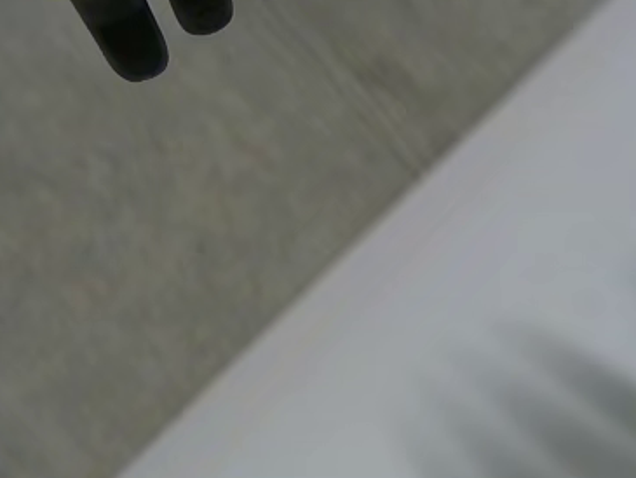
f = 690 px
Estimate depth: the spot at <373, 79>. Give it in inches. Around 26.2 inches
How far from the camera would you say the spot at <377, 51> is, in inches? Around 26.0 inches
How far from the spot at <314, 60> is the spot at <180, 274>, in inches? Around 9.4 inches
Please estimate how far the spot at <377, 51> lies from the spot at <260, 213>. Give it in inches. Around 7.6 inches
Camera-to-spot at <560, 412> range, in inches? Around 11.2 inches
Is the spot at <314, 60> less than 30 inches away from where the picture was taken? Yes
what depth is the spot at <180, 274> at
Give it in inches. Around 26.0 inches
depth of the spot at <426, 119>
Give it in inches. Around 26.8 inches
